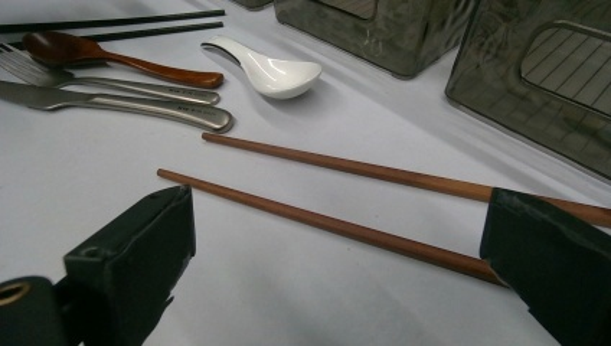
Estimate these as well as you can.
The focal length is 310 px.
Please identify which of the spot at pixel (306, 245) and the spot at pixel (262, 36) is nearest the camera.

the spot at pixel (306, 245)

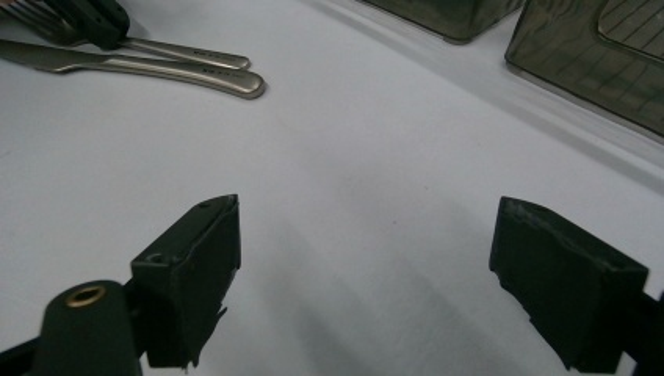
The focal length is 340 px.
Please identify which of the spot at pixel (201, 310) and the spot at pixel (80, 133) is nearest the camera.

the spot at pixel (201, 310)

